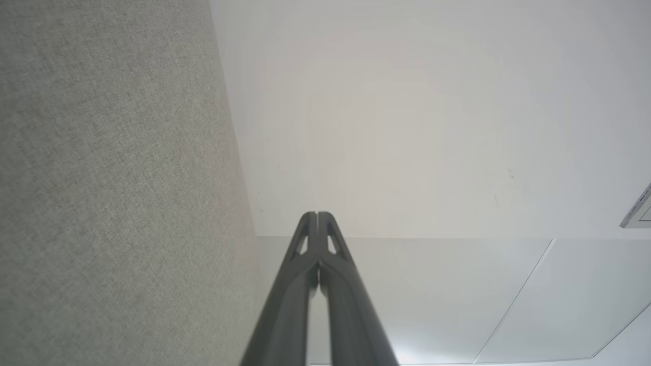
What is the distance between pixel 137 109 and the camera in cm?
17.4

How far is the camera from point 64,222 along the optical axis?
126 mm

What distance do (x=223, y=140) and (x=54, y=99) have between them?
0.20 meters

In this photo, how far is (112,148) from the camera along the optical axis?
0.15m

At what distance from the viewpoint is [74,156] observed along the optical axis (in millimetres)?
130

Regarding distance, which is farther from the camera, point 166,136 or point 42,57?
point 166,136

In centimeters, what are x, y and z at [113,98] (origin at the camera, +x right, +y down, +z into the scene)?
(-13.1, -5.2, 15.5)

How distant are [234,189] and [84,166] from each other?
21.6 cm

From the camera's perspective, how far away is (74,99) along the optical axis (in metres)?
0.13

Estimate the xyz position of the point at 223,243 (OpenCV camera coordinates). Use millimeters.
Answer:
(-121, 71, 309)

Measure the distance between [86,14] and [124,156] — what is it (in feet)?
0.27

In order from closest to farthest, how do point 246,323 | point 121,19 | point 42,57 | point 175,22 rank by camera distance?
point 42,57
point 121,19
point 175,22
point 246,323

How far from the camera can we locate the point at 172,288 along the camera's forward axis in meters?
0.21

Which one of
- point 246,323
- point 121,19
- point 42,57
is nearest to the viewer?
point 42,57

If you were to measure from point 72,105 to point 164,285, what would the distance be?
0.462 ft

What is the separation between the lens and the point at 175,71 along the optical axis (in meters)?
0.22

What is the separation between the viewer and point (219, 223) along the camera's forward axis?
11.77 inches

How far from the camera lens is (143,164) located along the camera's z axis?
180mm

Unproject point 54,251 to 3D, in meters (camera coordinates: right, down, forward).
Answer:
(-0.134, 0.034, 0.122)

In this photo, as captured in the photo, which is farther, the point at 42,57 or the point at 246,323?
the point at 246,323

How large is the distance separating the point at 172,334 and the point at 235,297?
13.0 cm

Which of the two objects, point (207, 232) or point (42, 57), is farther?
point (207, 232)

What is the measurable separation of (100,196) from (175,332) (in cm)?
13.3
